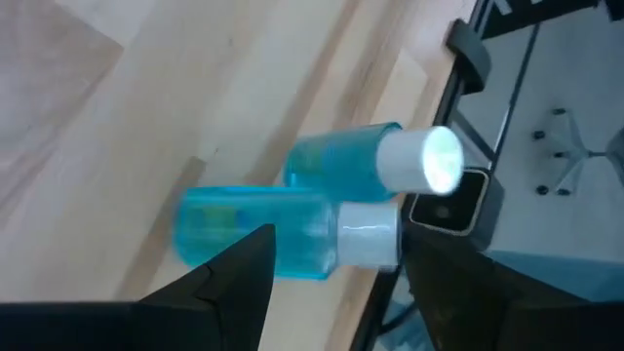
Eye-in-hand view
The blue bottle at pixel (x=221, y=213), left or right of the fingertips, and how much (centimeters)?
About 4.8 cm to the left, I think.
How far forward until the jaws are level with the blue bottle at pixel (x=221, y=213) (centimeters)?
2.2 cm forward.
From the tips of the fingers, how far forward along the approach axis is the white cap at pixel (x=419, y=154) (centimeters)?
Something like 0.7 cm.
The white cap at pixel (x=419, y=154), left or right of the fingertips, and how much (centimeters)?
Close to 2.6 cm to the right.
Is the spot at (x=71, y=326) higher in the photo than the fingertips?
No.
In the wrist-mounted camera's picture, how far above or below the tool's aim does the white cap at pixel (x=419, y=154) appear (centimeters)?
Move 2.7 cm up.
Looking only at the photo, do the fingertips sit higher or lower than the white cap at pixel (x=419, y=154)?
In the photo, the fingertips appear lower than the white cap at pixel (x=419, y=154).
